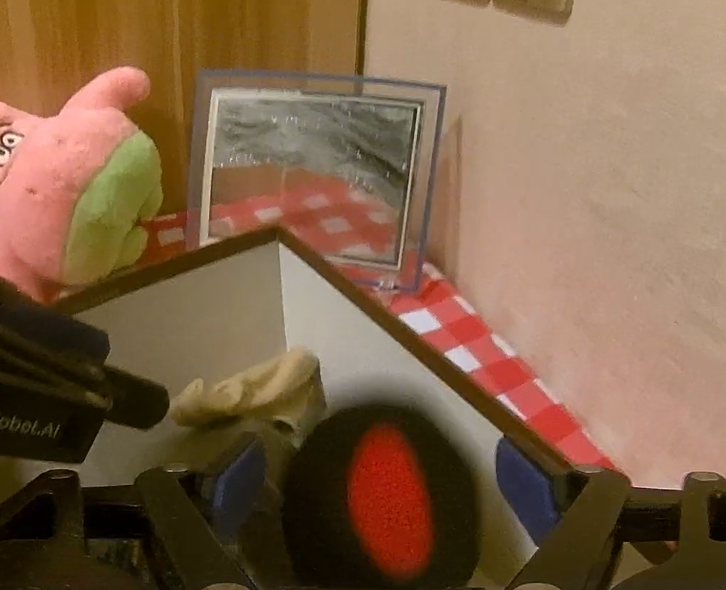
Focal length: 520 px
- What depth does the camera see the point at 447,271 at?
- 49.4 cm
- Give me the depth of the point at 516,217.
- 38.7 cm
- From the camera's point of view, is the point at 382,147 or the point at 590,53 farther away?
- the point at 382,147
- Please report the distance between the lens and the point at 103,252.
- 42.9 cm
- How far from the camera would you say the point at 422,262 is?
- 43.8 cm
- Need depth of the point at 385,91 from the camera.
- 40.7 cm
